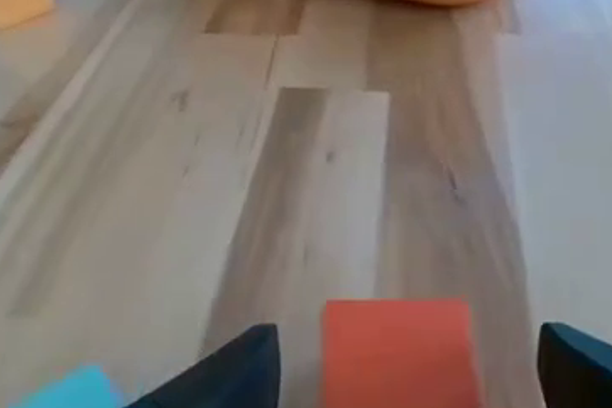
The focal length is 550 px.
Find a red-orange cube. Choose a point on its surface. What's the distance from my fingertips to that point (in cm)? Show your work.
Where the fingertips would meet: pixel (417, 346), depth ≈ 10.9 cm
Red-orange cube: pixel (398, 381), depth ≈ 10.7 cm
Forward = object depth − fingertip depth = 10.7 − 10.9 = -0.2 cm
Right of the fingertips ≈ -0.4 cm
Down from the fingertips ≈ 0.6 cm
Distance = √(forward² + right² + down²) = √((-0.2)² + (-0.4)² + 0.6²) = 0.7 cm
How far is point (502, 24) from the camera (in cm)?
25.2
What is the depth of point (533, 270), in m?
0.16
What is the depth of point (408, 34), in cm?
24.6
